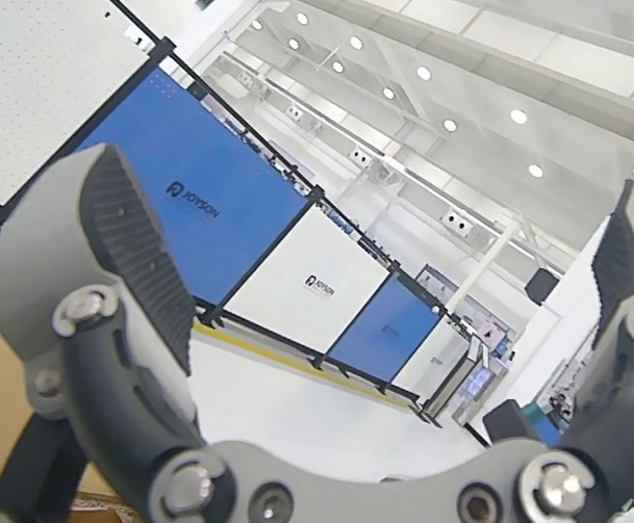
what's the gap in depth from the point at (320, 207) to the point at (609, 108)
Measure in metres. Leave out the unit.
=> 4.55
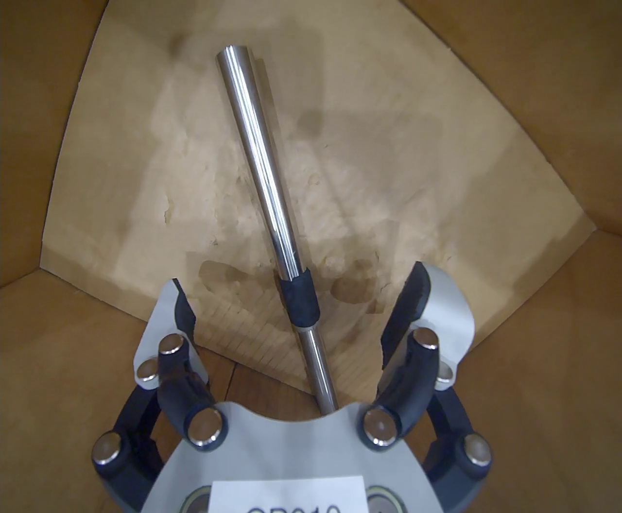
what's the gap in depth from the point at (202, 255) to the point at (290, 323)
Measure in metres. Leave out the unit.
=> 0.02
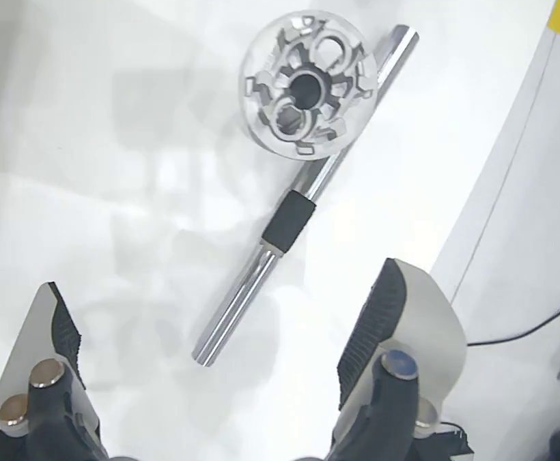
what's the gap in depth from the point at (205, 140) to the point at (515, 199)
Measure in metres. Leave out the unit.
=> 0.67
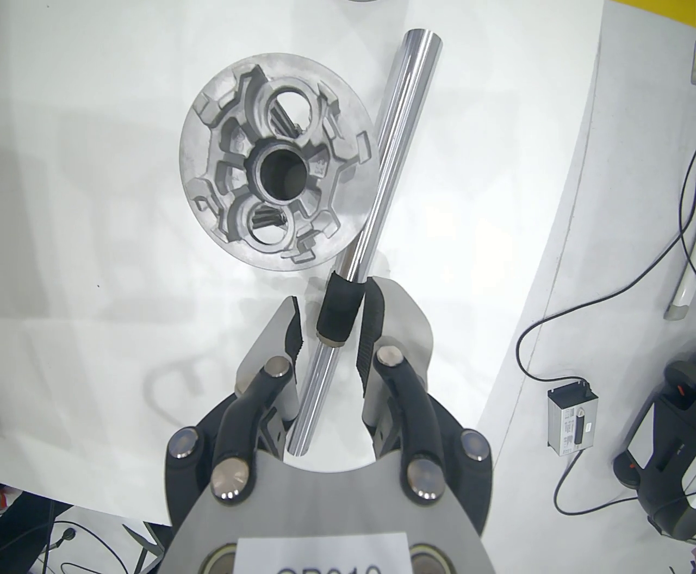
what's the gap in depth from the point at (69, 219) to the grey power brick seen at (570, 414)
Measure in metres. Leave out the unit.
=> 0.67
